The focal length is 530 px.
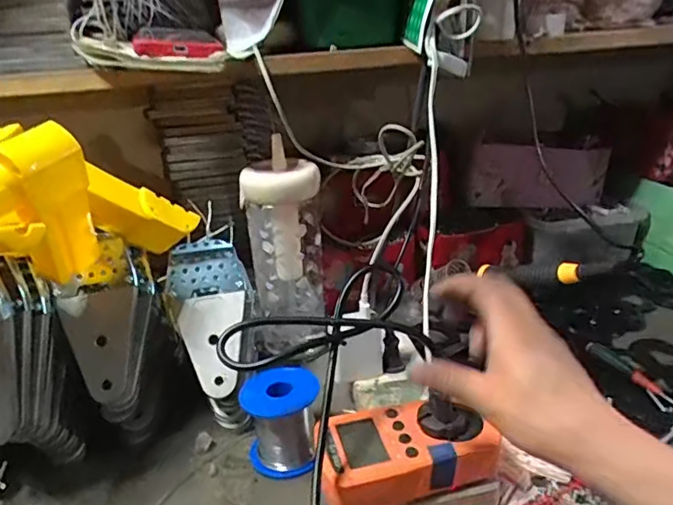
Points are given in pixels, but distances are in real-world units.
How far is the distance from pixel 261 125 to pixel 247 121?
2.2cm

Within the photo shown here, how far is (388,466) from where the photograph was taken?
35.7 cm

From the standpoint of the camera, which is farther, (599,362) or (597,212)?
(597,212)

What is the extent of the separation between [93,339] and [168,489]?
0.471 feet

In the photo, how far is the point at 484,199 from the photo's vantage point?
0.813 meters

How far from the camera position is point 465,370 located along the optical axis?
315mm

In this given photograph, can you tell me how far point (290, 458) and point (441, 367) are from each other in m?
0.194

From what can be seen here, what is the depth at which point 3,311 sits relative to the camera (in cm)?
38.9

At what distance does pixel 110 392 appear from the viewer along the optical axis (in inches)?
18.00

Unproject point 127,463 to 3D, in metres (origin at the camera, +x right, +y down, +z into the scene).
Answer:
(-0.188, 0.189, 0.476)

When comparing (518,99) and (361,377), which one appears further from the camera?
(518,99)

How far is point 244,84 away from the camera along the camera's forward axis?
79.9 centimetres

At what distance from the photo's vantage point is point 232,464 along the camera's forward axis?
458 mm

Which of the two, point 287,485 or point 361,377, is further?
point 361,377

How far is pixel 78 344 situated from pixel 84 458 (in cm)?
11.1

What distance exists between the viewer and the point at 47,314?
0.454m

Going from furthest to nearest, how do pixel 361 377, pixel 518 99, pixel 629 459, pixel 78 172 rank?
1. pixel 518 99
2. pixel 361 377
3. pixel 78 172
4. pixel 629 459

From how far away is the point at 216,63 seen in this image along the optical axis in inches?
19.01

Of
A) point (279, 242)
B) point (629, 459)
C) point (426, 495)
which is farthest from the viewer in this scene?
point (279, 242)

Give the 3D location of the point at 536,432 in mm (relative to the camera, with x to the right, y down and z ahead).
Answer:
(105, 94, 278)

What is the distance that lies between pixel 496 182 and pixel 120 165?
60.6 cm

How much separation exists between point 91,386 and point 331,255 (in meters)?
0.311

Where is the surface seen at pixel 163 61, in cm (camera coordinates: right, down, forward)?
(-16.4, -18.1, 50.3)
